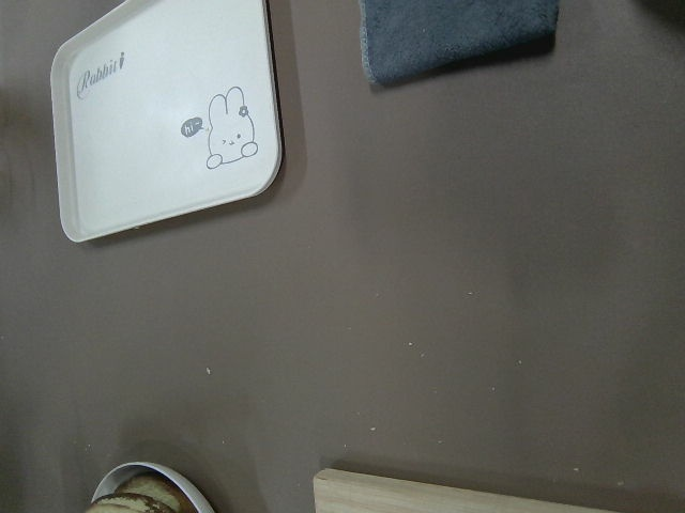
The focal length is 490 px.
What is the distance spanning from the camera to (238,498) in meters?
0.421

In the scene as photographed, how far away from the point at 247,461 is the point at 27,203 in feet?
1.421

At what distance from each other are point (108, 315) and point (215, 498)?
0.218m

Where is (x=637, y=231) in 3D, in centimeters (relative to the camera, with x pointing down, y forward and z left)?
(-1.3, 26.7, -15.8)

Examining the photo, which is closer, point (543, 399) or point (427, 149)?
point (543, 399)

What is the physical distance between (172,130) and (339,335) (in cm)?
25.4

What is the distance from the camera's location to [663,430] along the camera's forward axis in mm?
260

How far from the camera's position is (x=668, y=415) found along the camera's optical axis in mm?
259

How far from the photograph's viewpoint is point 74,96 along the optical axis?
549 mm

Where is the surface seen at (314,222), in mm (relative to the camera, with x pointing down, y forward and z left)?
(-25, 380, 23)

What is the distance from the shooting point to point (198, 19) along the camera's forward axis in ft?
1.461

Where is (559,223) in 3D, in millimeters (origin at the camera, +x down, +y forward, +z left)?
(-18, 287, -125)

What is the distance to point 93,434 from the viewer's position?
533mm

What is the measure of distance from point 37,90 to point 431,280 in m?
0.548

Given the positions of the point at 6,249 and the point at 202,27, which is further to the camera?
the point at 6,249

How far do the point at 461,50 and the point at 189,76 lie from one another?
260 millimetres

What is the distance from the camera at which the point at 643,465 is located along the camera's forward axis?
10.43 inches

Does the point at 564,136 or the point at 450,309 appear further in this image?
the point at 450,309

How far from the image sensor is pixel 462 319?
31.8cm

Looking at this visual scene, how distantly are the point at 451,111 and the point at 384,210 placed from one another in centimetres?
7.8

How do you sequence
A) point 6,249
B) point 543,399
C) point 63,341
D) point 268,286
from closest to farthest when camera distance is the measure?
point 543,399
point 268,286
point 63,341
point 6,249

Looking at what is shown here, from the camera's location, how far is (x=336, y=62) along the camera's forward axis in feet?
1.209

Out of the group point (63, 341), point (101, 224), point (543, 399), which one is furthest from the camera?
point (63, 341)
